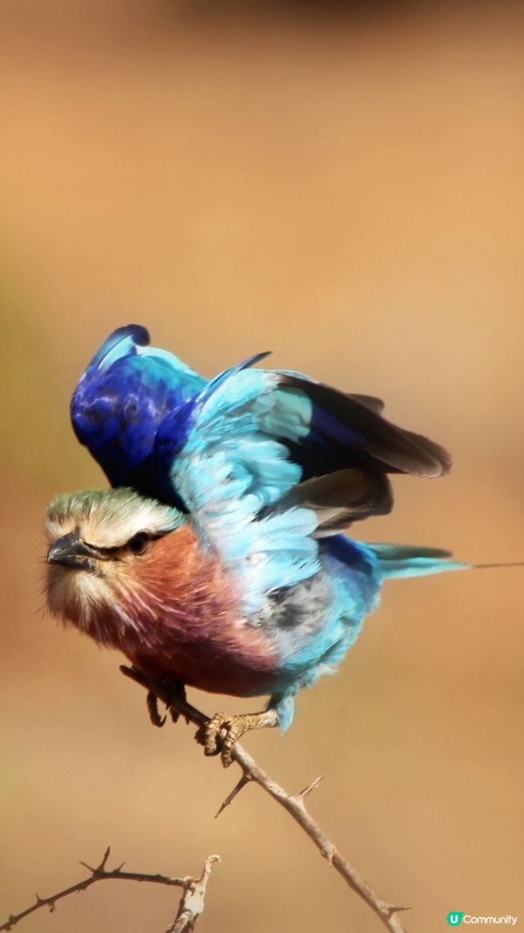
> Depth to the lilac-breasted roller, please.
82.3 centimeters.
